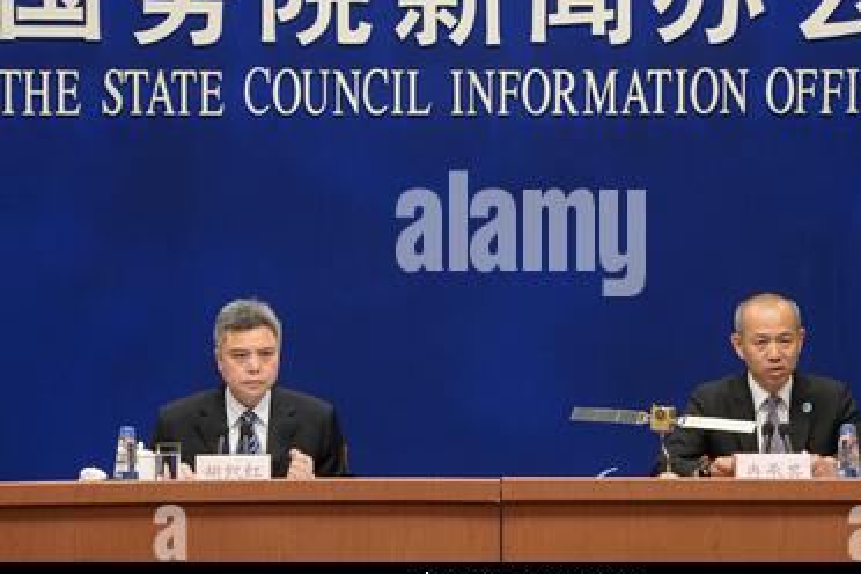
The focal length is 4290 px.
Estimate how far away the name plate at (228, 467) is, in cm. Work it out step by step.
Edge pixels: (194, 467), (271, 467)
Physical size across the line of sight: about 14.5 cm
Apparent size = 271 - 194 = 77 px
Distance = focal length * physical size / apparent size = 4290 * 14.5 / 77 = 807.9 cm
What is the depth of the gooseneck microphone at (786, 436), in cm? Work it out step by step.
Edge pixels: (783, 422), (786, 453)
Physical size across the line of sight: about 6.7 cm
Apparent size = sqrt((786 - 783)^2 + (453 - 422)^2) = 31 px
Distance = focal length * physical size / apparent size = 4290 * 6.7 / 31 = 927.2 cm
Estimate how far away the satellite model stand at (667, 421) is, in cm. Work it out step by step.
Edge pixels: (583, 406), (741, 434)
Physical size across the line of sight: about 34.4 cm
Apparent size = sqrt((741 - 583)^2 + (434 - 406)^2) = 160 px
Distance = focal length * physical size / apparent size = 4290 * 34.4 / 160 = 922.4 cm
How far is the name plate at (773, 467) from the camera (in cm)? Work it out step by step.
Edge pixels: (734, 466), (811, 466)
Physical size across the line of sight: about 14.5 cm
Apparent size = 811 - 734 = 77 px
Distance = focal length * physical size / apparent size = 4290 * 14.5 / 77 = 807.9 cm
